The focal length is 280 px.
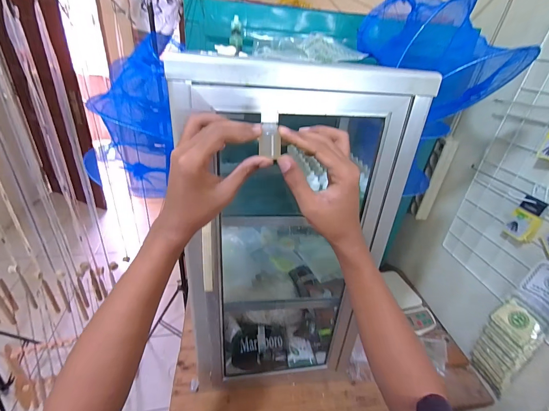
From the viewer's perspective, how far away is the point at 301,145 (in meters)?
0.287

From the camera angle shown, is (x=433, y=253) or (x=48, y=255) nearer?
(x=433, y=253)

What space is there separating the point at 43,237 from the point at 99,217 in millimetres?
192

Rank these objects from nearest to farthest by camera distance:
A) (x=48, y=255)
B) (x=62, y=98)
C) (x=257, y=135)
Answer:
(x=257, y=135)
(x=62, y=98)
(x=48, y=255)

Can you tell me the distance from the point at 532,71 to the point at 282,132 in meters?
0.687

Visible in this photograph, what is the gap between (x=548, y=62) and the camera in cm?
58.9

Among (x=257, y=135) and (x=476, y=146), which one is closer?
(x=257, y=135)

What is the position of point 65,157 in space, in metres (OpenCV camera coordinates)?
(-0.686, -0.157, 0.920)

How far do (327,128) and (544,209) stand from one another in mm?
581

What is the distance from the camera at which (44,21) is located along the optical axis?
0.747 m

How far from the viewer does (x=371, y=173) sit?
0.436 m

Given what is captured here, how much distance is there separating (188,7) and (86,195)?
2.437 feet

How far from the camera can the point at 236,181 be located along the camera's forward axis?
0.967 feet

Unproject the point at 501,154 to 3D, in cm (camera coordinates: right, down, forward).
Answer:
(55.9, -12.6, 69.3)

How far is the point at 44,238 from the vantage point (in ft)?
3.373

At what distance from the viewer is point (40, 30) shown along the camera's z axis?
2.453ft

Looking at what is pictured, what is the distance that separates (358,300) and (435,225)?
0.687m

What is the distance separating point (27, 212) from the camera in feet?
3.156

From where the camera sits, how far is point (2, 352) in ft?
3.835

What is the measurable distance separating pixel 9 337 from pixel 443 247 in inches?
66.72

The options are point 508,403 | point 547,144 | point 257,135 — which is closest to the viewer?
point 257,135

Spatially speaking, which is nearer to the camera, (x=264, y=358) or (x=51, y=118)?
(x=264, y=358)

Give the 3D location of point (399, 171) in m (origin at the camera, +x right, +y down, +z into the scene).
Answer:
(0.196, -0.053, 0.438)
